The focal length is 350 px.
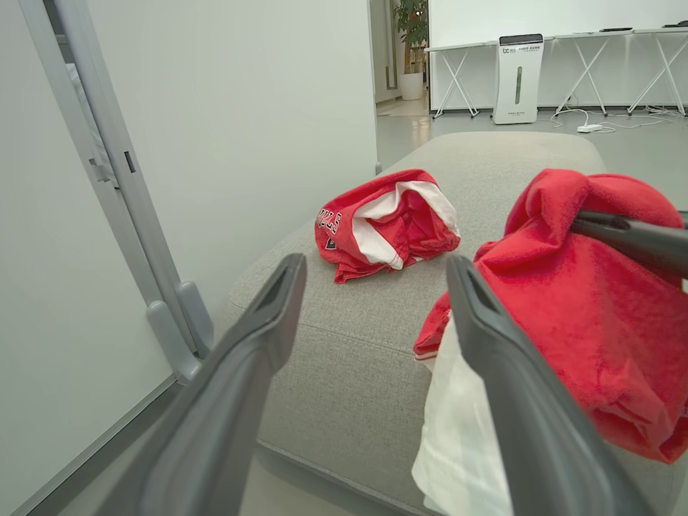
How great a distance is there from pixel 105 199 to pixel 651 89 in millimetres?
3975

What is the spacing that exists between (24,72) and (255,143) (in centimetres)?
43.0

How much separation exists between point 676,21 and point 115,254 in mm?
3984

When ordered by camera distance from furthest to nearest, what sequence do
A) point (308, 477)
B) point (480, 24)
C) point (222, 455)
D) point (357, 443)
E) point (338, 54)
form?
point (480, 24) → point (338, 54) → point (308, 477) → point (357, 443) → point (222, 455)

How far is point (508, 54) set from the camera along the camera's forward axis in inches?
112.84

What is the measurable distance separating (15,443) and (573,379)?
2.292ft

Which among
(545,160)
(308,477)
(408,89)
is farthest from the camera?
(408,89)

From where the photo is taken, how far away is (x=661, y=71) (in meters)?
2.630

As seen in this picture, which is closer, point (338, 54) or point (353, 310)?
point (353, 310)

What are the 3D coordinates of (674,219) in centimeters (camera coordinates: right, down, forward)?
(14.2, -1.6, 13.8)

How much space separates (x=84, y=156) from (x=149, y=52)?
0.210 meters

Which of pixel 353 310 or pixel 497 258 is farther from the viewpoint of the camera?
pixel 353 310

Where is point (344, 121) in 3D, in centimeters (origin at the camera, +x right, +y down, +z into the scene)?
(0.4, -45.2, 115.0)

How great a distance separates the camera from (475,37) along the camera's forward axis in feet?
10.890

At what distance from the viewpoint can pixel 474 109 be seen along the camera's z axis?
370.8 centimetres

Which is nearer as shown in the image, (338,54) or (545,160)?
(545,160)

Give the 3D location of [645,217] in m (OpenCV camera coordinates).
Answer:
(0.130, -0.017, 0.140)

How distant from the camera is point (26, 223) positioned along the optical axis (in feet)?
1.584

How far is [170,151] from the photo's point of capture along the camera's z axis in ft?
2.133

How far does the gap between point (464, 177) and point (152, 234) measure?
0.599 meters

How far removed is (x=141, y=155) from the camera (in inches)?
23.83

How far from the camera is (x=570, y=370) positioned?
0.122 m

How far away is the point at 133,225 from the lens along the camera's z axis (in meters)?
0.618
